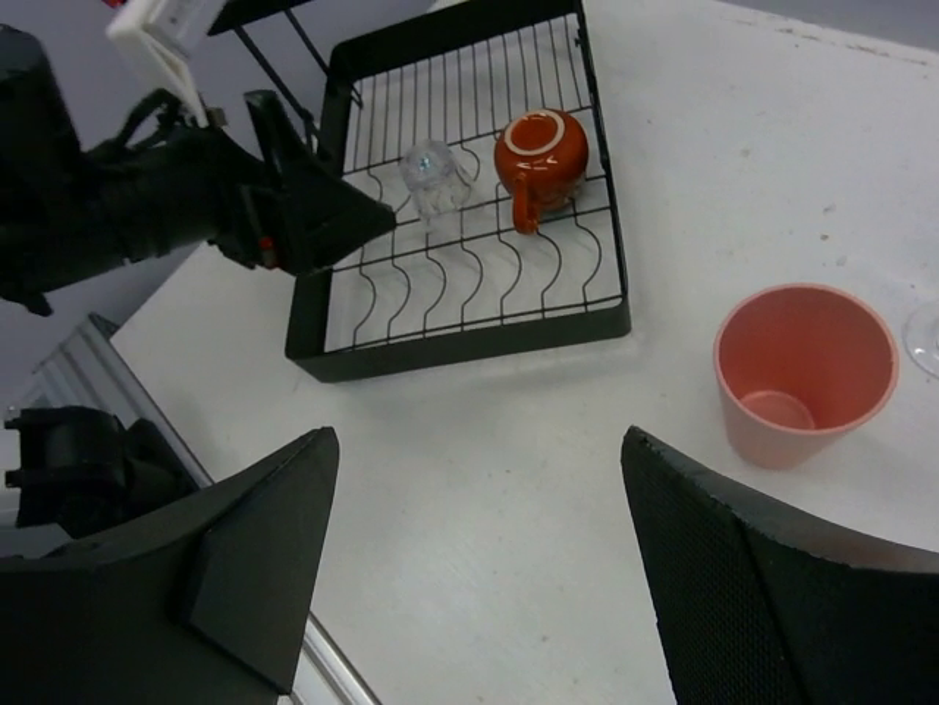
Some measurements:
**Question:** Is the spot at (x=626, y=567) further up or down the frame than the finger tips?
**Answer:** down

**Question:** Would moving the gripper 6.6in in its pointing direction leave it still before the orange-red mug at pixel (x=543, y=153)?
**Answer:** yes

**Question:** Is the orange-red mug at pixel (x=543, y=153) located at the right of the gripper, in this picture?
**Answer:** yes

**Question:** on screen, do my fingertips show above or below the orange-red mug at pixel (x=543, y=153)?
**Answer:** below

